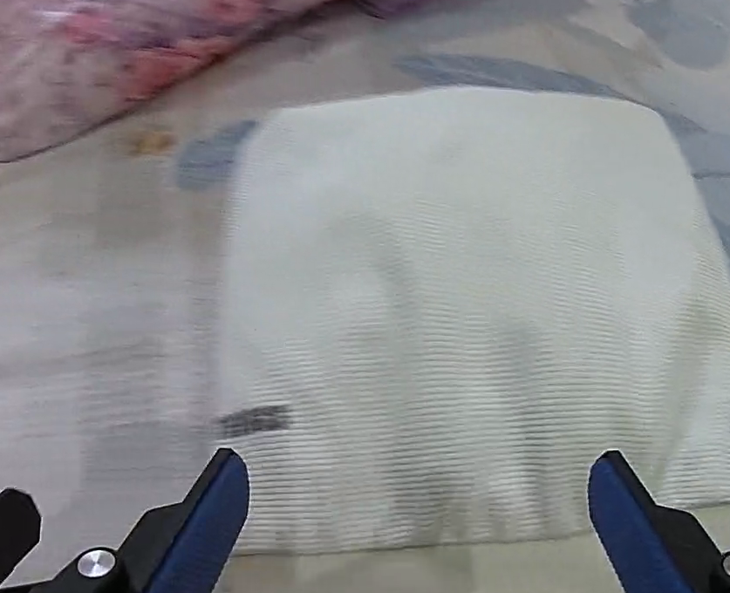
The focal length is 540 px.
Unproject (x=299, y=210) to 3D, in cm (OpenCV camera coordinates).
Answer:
(-3.3, -4.3, 26.5)

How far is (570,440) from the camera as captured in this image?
0.202 meters

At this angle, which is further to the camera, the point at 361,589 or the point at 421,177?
the point at 421,177

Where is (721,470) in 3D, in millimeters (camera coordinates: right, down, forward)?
(161, 78, 195)

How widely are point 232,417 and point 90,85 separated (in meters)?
0.327

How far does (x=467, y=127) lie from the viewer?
27.3 cm

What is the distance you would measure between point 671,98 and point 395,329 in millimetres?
361

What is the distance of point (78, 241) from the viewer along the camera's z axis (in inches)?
14.13

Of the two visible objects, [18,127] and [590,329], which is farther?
[18,127]

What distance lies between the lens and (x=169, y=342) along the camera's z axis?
0.316 m

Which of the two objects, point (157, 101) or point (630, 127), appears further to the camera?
point (157, 101)

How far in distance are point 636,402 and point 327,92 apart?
0.328 m

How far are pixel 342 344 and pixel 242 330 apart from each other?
0.173 feet

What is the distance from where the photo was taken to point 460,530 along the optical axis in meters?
0.195

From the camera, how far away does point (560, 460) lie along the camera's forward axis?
0.200 m

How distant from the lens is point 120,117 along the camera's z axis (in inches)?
16.45

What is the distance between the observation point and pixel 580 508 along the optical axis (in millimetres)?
195
